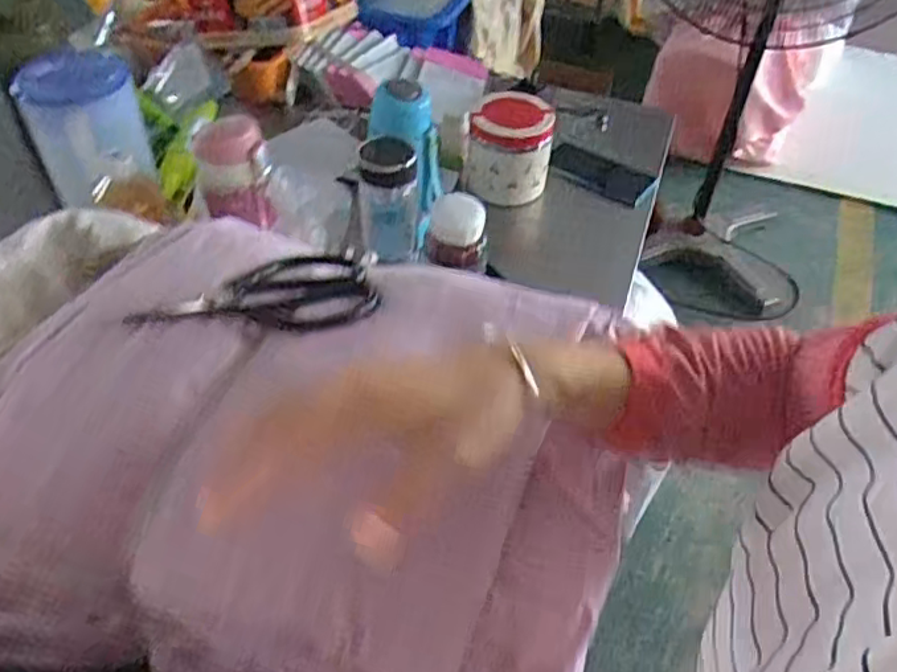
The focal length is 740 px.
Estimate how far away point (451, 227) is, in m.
0.84
